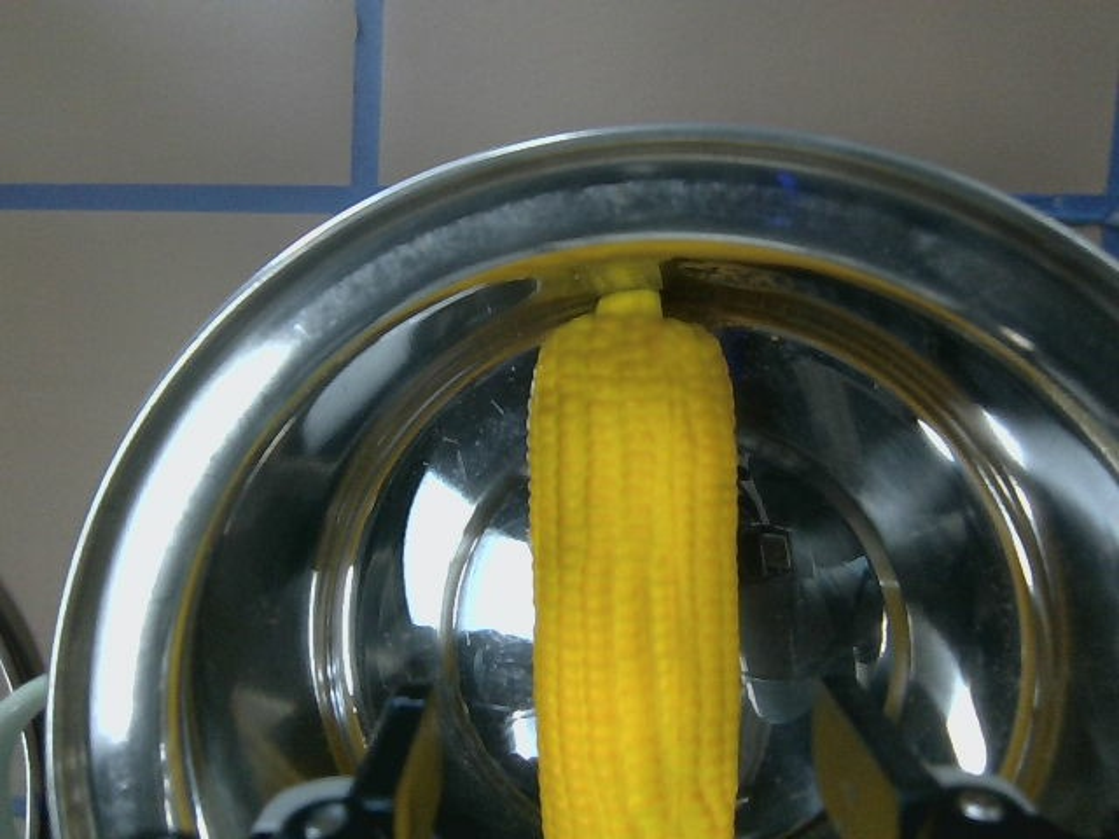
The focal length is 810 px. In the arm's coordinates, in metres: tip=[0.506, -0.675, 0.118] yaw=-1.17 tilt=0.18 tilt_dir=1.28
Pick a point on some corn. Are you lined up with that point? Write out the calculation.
Corn: at (632, 409)
Where the gripper would land: (632, 676)
Gap right in the picture ≈ 0.002 m
Gap up in the picture ≈ 0.060 m
Picture right, in the arm's axes = (cos(yaw), sin(yaw)) = (cos(-1.17), sin(-1.17)) = (0.390, -0.921)
Picture up, in the arm's axes = (-sin(yaw), cos(yaw)) = (0.921, 0.390)
Move = gap right × picture right + gap up × picture up = 0.002 × (0.390, -0.921) + 0.060 × (0.921, 0.390) = (0.056, 0.022) m
New position = tip + move = (0.506, -0.675) + (0.056, 0.022) = (0.562, -0.653) m
Length of the move = √(0.056² + 0.022²) = 0.060 m
Lined up (within 0.02 m)? 0.060 ≥ 0.02, so no
